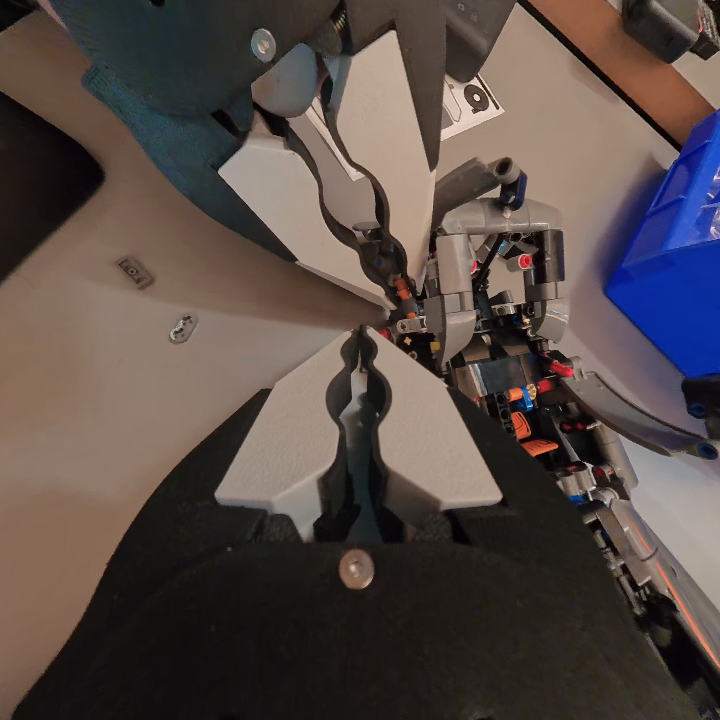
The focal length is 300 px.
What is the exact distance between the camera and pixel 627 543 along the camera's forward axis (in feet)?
0.40

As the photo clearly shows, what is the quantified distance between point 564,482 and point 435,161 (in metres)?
0.15

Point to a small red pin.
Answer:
(385, 334)

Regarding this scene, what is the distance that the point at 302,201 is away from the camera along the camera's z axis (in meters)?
0.11

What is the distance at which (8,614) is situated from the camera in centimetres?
11.8

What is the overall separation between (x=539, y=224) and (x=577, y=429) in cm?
10.5

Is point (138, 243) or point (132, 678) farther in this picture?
point (138, 243)

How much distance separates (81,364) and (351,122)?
0.503 feet

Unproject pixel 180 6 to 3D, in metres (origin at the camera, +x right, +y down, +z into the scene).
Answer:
(-0.041, -0.080, 0.068)

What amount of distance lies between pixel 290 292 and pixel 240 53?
105 mm

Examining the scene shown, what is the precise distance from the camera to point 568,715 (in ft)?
0.12

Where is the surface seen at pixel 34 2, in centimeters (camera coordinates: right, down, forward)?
(-17.6, -19.3, 16.3)

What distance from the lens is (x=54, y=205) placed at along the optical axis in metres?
0.14

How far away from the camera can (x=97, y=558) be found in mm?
129

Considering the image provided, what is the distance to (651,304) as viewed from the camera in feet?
0.74

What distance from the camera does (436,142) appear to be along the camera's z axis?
4.10 inches

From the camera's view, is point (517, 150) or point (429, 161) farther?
point (517, 150)

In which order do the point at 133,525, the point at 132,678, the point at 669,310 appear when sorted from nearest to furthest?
the point at 132,678
the point at 133,525
the point at 669,310

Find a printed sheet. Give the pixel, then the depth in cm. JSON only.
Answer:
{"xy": [470, 106], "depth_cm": 23.9}
